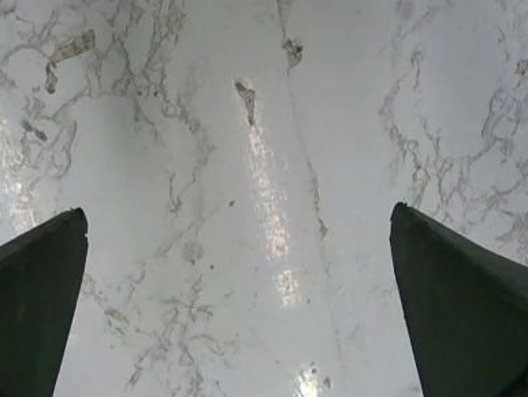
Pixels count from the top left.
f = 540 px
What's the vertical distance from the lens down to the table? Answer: 30.3 centimetres
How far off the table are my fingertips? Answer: 16.4 centimetres
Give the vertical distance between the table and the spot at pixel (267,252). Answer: 0.0 centimetres
